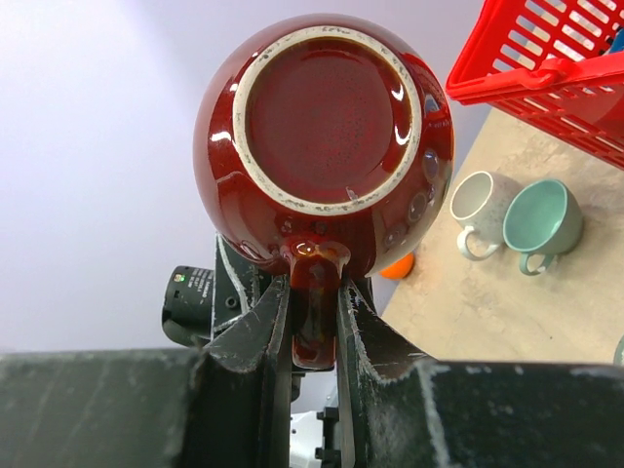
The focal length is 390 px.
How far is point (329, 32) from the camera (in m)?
0.11
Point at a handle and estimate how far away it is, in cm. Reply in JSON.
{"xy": [462, 239], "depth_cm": 52.7}
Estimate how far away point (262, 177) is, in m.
0.11
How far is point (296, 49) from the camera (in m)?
0.11
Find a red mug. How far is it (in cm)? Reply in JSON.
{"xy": [324, 141], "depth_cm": 11.1}
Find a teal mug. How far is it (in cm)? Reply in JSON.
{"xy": [542, 224], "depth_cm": 49.0}
